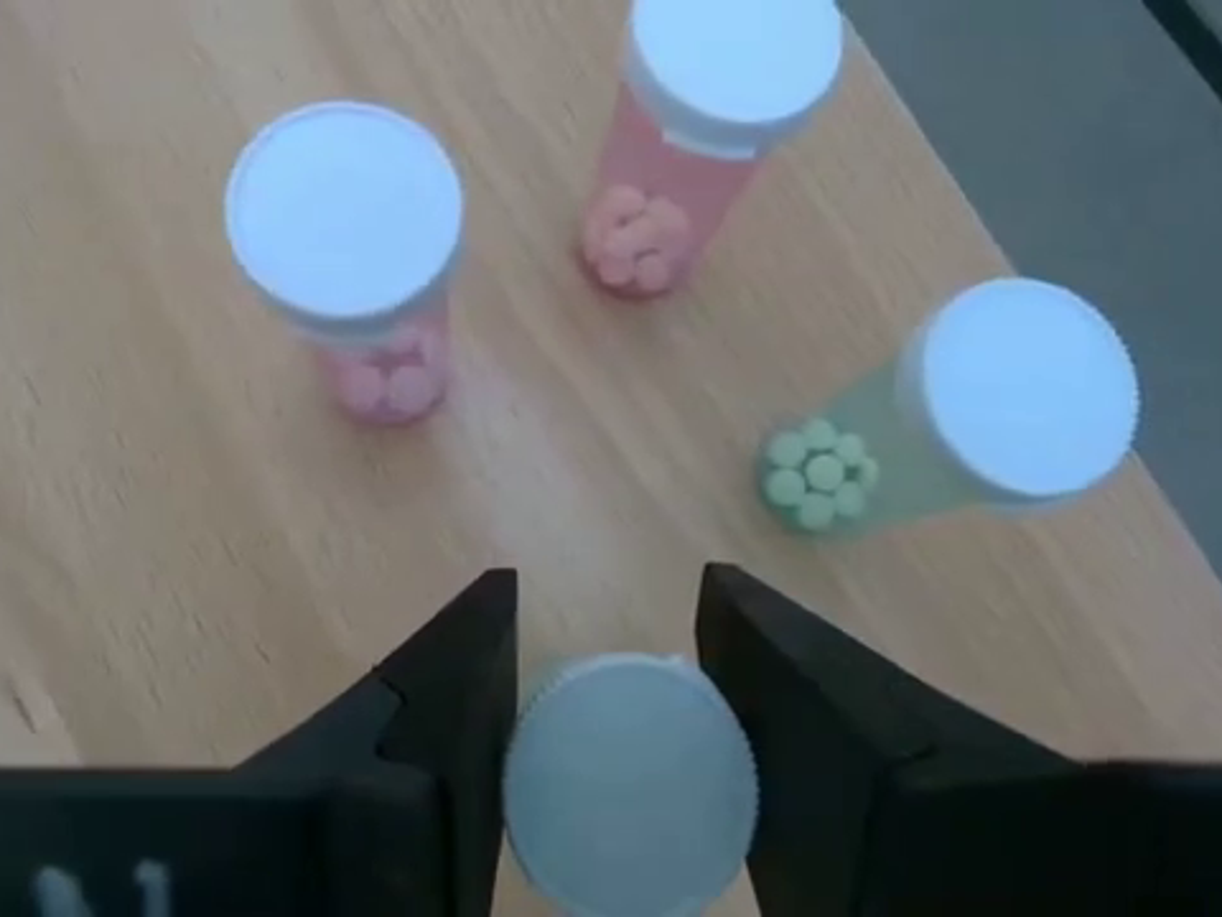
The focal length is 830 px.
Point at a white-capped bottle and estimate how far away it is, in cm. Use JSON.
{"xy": [627, 785], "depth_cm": 8.2}
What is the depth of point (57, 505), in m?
0.142
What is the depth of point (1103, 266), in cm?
126.1
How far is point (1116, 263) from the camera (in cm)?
126.3
